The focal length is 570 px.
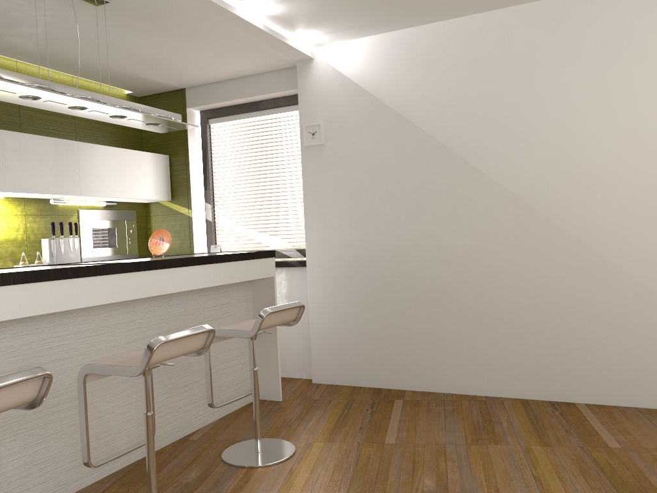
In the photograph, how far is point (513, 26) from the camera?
3.99 metres

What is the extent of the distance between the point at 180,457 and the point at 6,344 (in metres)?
1.19

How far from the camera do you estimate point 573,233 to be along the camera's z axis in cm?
388

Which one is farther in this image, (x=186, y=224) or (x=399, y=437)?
(x=186, y=224)

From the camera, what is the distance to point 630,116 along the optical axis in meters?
3.71

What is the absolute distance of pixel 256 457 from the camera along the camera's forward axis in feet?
10.5

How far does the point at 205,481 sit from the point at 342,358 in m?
1.91

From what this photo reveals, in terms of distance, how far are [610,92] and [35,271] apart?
3.54 meters

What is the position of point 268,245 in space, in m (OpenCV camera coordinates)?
(-0.56, -0.01, 5.29)

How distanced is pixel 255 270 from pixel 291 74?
1843mm

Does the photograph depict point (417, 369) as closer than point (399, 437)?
No

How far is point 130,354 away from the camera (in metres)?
2.54

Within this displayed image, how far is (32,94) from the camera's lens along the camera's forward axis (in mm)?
2811

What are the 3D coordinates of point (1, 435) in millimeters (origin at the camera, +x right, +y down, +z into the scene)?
(-1447, 837, 2536)

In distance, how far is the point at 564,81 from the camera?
3868 mm

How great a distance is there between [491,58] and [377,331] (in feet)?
7.19

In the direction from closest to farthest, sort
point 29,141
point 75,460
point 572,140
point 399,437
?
point 75,460 → point 399,437 → point 572,140 → point 29,141

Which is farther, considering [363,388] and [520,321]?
[363,388]

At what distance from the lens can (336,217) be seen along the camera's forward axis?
182 inches

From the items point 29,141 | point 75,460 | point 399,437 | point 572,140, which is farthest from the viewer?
point 29,141

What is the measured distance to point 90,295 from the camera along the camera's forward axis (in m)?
2.75

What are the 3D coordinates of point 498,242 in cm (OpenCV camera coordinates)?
(121, -3, 409)

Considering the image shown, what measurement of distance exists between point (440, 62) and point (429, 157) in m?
0.70
